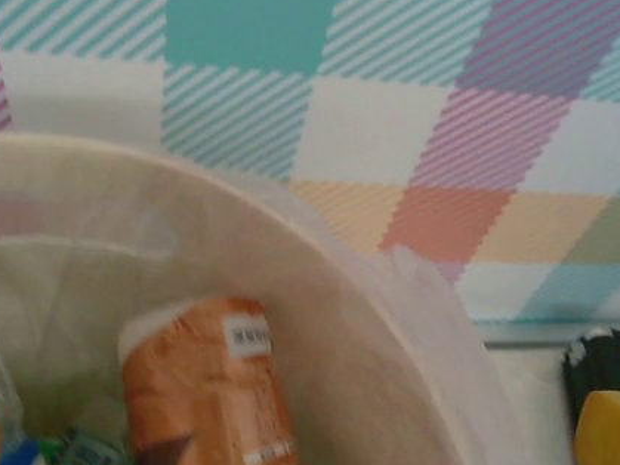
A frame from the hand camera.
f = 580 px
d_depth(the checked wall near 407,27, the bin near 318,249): 0.13 meters
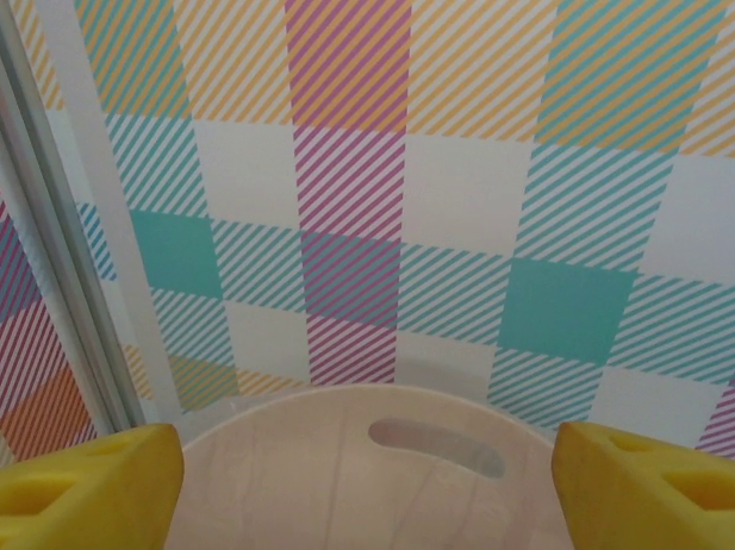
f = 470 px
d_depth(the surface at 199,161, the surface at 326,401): 0.09 meters
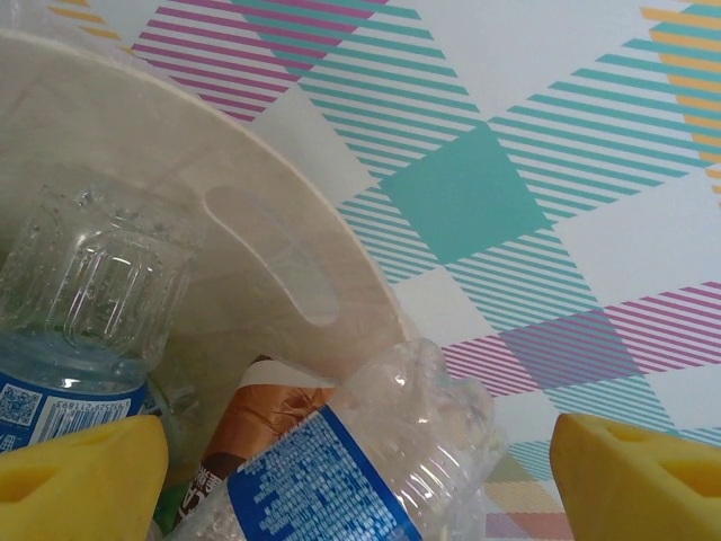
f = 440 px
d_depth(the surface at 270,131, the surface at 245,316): 0.06 meters
